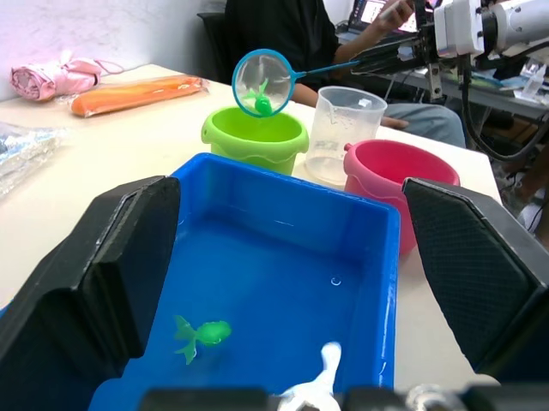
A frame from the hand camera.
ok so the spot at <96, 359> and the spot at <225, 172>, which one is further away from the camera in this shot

spot at <225, 172>

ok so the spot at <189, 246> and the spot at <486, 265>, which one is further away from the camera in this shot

spot at <189, 246>

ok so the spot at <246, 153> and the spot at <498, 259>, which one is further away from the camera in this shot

spot at <246, 153>

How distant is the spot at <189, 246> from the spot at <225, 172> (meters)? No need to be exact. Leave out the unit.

0.08

